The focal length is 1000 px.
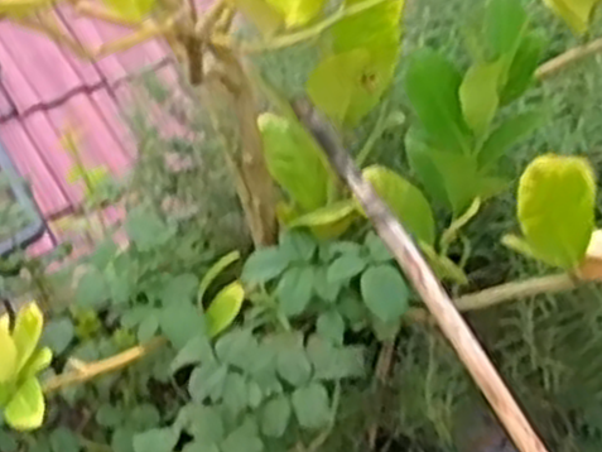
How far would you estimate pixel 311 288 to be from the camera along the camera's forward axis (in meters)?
0.648

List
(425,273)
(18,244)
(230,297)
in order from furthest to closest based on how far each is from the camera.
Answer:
(18,244) > (230,297) > (425,273)

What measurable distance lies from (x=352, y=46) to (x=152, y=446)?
0.276 m

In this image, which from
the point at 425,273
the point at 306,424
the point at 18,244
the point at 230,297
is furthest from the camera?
the point at 18,244

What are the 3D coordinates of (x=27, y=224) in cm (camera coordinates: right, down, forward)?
(-23.5, -0.1, 84.0)

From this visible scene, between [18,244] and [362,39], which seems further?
[18,244]

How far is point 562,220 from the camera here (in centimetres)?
50.7

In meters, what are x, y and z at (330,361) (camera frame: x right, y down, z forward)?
(0.017, 0.082, 0.618)

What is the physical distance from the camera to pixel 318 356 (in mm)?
628

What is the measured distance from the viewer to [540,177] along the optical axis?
19.14 inches

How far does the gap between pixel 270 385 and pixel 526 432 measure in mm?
166

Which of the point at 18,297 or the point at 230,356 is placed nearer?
the point at 230,356

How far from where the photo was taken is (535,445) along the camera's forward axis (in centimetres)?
49.3

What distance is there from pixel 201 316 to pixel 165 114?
0.918 ft

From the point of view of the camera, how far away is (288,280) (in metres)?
0.654

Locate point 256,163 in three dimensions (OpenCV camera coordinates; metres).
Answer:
(-0.028, -0.040, 0.641)

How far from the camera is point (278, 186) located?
0.691 m

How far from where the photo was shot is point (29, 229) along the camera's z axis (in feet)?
2.777

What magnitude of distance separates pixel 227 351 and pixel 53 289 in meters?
0.308

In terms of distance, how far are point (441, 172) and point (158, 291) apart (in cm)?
22.1

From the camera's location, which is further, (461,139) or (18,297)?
(18,297)

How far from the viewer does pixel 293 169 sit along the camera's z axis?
0.693 meters

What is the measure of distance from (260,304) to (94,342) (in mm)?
155
